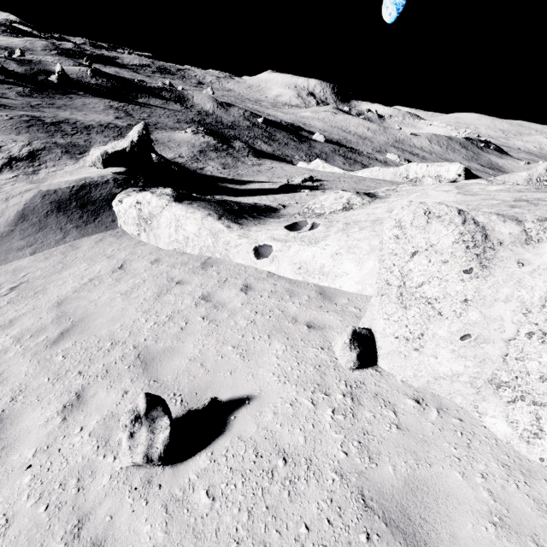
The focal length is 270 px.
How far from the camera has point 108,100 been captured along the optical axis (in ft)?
237

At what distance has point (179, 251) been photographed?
10.4m

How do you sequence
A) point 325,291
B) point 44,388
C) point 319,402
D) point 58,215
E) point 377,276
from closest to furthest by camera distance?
point 319,402, point 377,276, point 44,388, point 325,291, point 58,215

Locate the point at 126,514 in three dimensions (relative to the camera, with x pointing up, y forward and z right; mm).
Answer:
(-2551, 2900, -1554)

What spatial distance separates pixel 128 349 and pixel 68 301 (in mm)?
3598

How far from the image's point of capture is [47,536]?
283 centimetres

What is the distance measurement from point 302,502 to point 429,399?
6.85 feet

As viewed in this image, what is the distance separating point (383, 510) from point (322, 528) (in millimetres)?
610

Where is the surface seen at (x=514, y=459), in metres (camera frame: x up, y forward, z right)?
(-1.96, 2.89, 2.55)

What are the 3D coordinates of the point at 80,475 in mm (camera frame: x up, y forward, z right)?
(-2468, 3340, -2354)

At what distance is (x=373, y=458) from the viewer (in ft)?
10.1

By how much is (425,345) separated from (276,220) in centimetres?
846

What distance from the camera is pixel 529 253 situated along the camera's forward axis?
3195 mm

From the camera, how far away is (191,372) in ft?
15.4

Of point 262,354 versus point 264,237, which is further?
point 264,237

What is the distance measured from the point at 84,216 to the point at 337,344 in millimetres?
14267

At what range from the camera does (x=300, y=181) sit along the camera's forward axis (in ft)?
85.8

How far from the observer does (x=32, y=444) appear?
12.5 ft

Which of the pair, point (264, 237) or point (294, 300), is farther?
point (264, 237)

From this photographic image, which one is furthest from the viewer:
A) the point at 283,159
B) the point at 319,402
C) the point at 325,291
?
the point at 283,159

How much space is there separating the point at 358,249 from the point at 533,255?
3664 millimetres

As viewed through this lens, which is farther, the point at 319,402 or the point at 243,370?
the point at 243,370

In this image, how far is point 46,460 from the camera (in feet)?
11.8
